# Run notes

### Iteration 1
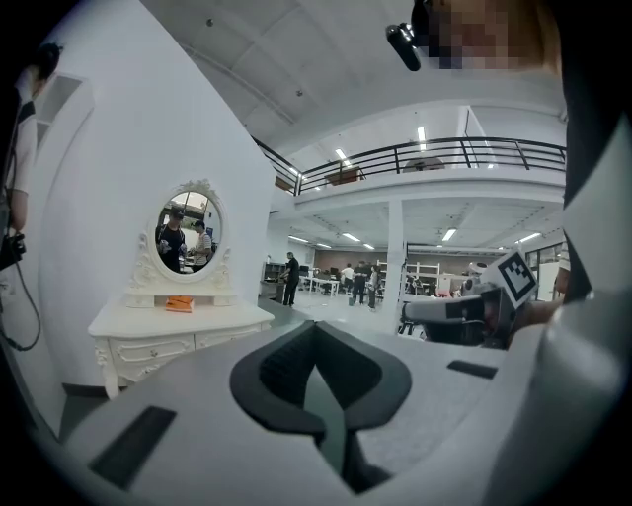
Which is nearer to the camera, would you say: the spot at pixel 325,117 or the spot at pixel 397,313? It's the spot at pixel 397,313.
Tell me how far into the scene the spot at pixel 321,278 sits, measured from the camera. I'd estimate 560 cm.
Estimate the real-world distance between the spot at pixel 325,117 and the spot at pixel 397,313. ~528 cm

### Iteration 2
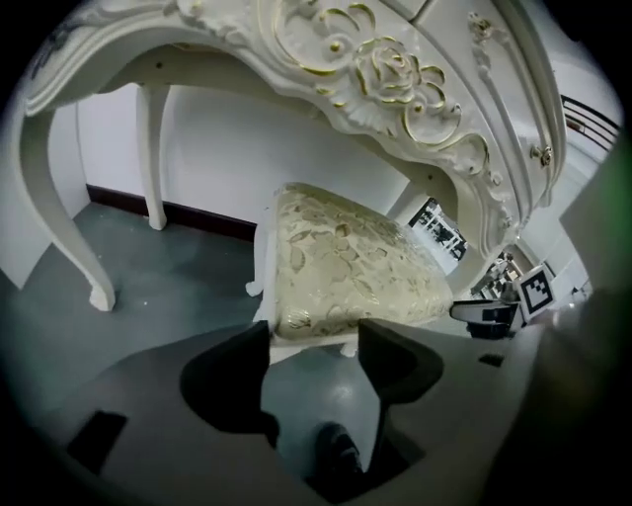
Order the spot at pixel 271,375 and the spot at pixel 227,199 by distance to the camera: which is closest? The spot at pixel 271,375 is nearer the lens.
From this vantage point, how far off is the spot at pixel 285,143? The camera is 40 cm from the spot at pixel 285,143.
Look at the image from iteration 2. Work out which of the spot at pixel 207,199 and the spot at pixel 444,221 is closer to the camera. The spot at pixel 207,199 is closer.

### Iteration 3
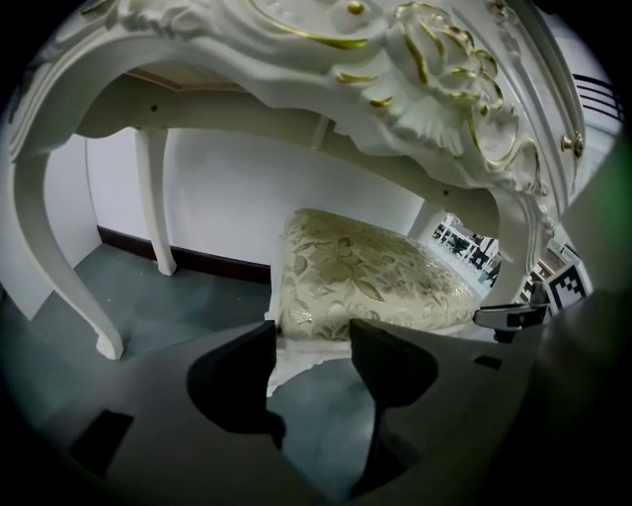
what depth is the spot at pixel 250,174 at The depth is 39 cm.
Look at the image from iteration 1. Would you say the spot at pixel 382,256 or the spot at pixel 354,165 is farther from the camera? Probably the spot at pixel 382,256.
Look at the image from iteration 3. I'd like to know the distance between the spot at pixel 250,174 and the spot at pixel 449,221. I'd say 587 cm.
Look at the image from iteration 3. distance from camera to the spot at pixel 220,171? The depth is 37 cm.
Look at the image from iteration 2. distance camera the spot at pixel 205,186 The depth is 44 cm.
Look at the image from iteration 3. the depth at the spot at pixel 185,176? Approximately 35 cm.
